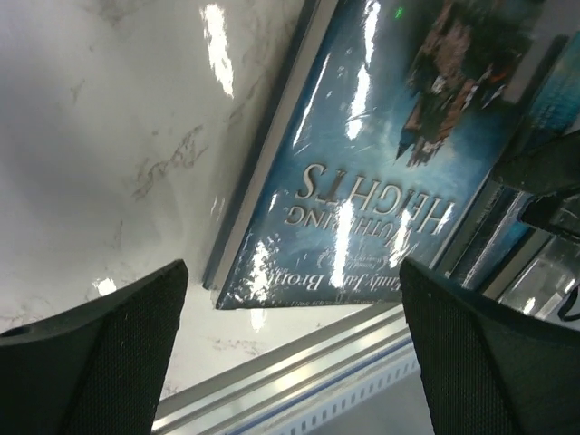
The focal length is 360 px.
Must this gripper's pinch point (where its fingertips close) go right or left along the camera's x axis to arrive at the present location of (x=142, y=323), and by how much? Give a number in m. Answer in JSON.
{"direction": "left", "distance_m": 0.043}

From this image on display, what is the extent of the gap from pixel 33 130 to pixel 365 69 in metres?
0.121

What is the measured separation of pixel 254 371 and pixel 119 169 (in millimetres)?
173

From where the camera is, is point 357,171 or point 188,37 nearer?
point 188,37

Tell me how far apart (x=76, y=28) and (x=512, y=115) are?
8.36 inches

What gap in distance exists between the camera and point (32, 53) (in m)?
0.108

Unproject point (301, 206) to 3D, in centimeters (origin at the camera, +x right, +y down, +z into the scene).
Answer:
(0.3, -0.6, 16.1)

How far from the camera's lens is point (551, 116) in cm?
23.1

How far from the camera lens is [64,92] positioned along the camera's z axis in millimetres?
116

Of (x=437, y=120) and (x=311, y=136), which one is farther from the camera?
(x=437, y=120)

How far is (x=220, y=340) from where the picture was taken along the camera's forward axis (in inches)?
8.46

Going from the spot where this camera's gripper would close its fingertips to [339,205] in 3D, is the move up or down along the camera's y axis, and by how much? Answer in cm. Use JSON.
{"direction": "up", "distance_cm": 2.5}

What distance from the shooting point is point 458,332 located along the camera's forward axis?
0.093m

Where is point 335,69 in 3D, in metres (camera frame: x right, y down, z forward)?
(0.015, -0.057, 0.134)

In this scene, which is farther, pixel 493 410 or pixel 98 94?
pixel 98 94

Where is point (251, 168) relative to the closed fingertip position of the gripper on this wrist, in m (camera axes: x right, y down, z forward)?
(-0.019, -0.042, 0.015)

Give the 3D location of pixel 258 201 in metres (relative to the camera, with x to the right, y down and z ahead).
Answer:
(-0.016, -0.007, 0.152)

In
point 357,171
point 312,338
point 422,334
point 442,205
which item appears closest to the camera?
point 422,334

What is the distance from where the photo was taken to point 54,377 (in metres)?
0.067

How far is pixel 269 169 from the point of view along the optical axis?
14.6 centimetres

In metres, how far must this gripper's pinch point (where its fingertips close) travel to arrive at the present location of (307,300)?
0.057

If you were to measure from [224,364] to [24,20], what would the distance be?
201mm

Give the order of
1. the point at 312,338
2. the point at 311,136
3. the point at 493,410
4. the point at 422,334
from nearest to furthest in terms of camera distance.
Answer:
the point at 493,410 < the point at 422,334 < the point at 311,136 < the point at 312,338

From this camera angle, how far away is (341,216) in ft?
0.579

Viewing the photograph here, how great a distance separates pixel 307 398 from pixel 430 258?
161mm

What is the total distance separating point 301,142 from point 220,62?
0.142ft

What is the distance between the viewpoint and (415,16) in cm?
13.8
